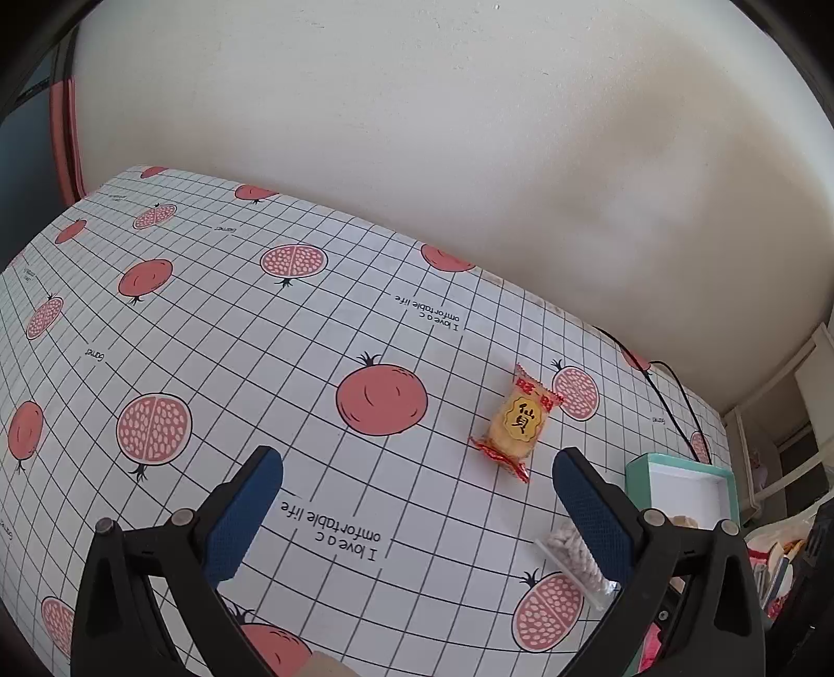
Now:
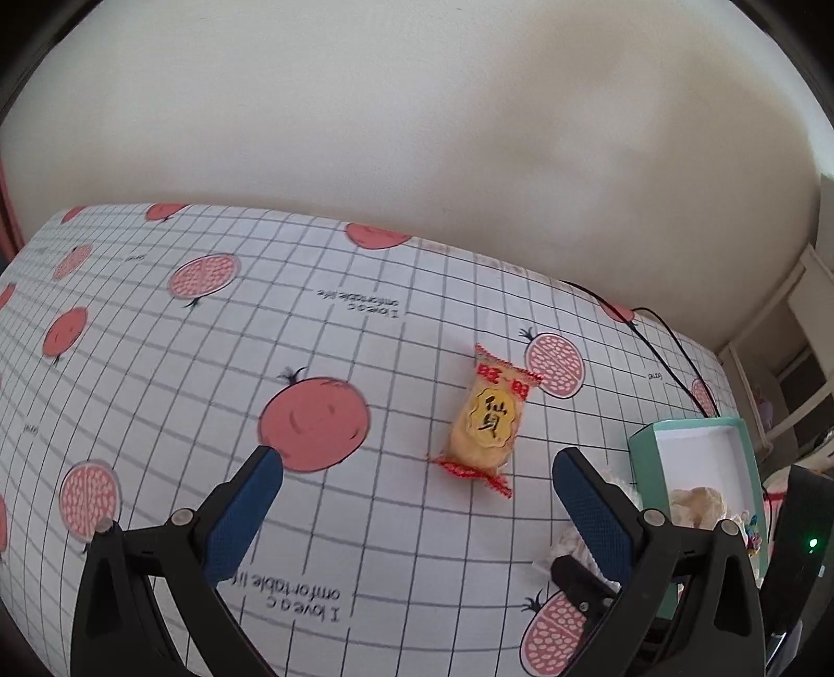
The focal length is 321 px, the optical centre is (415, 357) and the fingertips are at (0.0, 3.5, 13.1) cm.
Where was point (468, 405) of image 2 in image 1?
[506, 406]
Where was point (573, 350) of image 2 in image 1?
[592, 384]
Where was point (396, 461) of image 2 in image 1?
[443, 440]
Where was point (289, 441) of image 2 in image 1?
[361, 408]
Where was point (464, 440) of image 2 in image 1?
[500, 431]
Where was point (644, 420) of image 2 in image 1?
[642, 452]
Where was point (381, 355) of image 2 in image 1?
[441, 357]
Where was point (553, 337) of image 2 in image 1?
[577, 370]
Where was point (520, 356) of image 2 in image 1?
[549, 381]
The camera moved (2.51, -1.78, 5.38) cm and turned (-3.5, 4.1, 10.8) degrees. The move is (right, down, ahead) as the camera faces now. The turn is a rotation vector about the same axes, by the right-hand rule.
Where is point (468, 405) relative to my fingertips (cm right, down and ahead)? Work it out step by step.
Same point in image 1: (506, 406)
Lens distortion: small
With the camera's turn undone = (506, 406) rotated by (3.5, -4.1, -10.8) degrees = (487, 370)
Parallax in y = 370 − 405 = -35 px
Pixels from centre = 370 − 357 = 13 px
Depth = (focal length × move down − pixels from centre × move ahead) ÷ parallax = (321 × (-1.78) − 13 × 5.38) ÷ (-35) = (-571.38 − 69.94) ÷ (-35) = -641.32 ÷ (-35) = 18.3 cm
Right of the camera = (x − centre x) × depth ÷ focal length = (468 − 415) × 18.3 ÷ 321 = 3.0 cm
Down from the camera = (y − centre y) × depth ÷ focal length = (405 − 357) × 18.3 ÷ 321 = 2.7 cm
Offset = (right, down, depth) − fingertips = (3.0, 2.7, 18.3) − (0.0, 3.5, 13.1) = (3.0, -0.8, 5.2) cm
Between the fingers? no
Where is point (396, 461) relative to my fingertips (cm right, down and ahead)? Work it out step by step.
Same point in image 1: (443, 440)
Lens distortion: small
With the camera's turn undone = (443, 440) rotated by (3.5, -4.1, -10.8) degrees = (433, 415)
Parallax in y = 415 − 461 = -46 px
Pixels from centre = 415 − 357 = 58 px
Depth = (focal length × move down − pixels from centre × move ahead) ÷ parallax = (321 × (-1.78) − 58 × 5.38) ÷ (-46) = (-571.38 − 312.04) ÷ (-46) = -883.42 ÷ (-46) = 19.2 cm
Right of the camera ≈ -1.1 cm
Down from the camera ≈ 6.5 cm
Offset = (right, down, depth) − fingertips = (-1.1, 6.5, 19.2) − (0.0, 3.5, 13.1) = (-1.1, 3.0, 6.1) cm
Between the fingers? no
